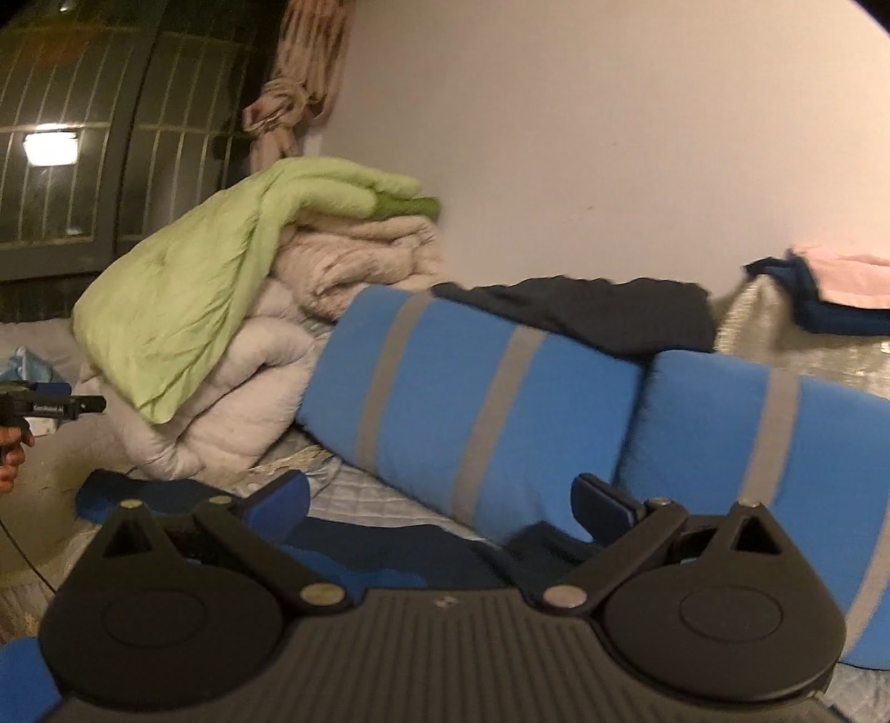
Is the blue pillow seen at (477, 412) too wide relative to a 8 in gripper opening? Answer: Yes
Would a person carrying the blue pillow seen at (477, 412) over to the black garment seen at (641, 317) have to move it toward the right or the left side of the photo? Answer: Right
